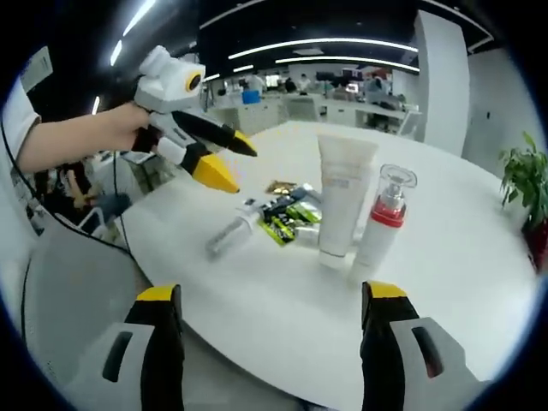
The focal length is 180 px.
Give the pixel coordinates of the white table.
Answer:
(445, 300)

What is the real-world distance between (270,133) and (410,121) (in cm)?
140.2

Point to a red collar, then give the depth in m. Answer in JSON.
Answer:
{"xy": [388, 214], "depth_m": 0.149}

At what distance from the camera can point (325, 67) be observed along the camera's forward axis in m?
3.50

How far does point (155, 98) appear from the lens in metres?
0.14

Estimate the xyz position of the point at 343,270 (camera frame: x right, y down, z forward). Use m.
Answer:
(0.110, 0.096, 0.248)

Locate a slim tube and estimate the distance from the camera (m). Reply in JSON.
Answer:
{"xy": [229, 237], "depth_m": 0.299}

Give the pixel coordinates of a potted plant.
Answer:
(527,184)

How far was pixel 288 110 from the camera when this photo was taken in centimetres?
197.9

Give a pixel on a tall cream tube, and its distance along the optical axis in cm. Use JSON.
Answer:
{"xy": [342, 201], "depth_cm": 18.6}

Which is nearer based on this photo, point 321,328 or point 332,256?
point 321,328

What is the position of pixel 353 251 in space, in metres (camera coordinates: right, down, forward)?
(0.136, 0.074, 0.272)

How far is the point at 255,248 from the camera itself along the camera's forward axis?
30.3 centimetres

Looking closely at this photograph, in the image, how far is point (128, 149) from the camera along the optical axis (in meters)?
0.18

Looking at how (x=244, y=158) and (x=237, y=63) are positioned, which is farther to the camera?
(x=237, y=63)

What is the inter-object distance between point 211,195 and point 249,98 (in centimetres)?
288.5

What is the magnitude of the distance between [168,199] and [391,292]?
1.805ft

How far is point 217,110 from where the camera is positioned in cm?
312.0

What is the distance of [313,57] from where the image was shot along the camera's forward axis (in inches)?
135.83

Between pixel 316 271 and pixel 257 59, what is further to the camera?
pixel 257 59

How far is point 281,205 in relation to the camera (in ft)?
1.27

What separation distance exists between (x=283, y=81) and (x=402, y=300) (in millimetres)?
5256
